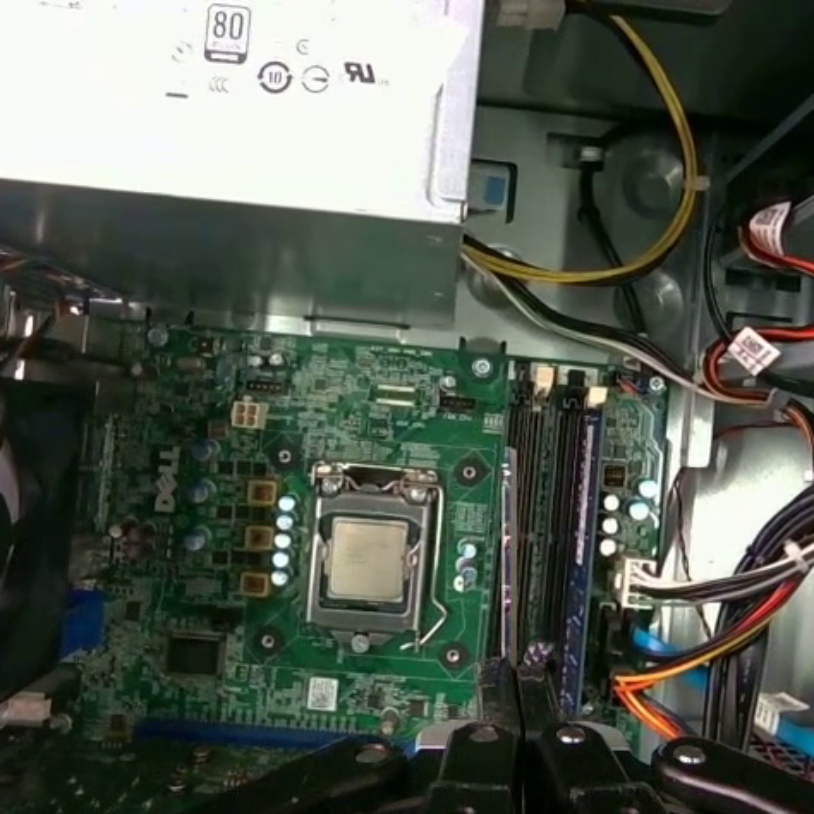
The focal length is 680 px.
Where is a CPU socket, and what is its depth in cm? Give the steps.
Pixel: (376, 514)
Edge pixels: (369, 641), (379, 468)
Size in pixels = √((379 - 369)² + (641 - 468)²) = 173 px
True size ≈ 7.0 cm
Depth = focal length × true size / size in pixels = 680 × 7.0 / 173 = 27.5 cm
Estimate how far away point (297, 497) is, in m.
0.275
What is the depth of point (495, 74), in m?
0.271
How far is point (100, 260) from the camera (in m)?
0.202
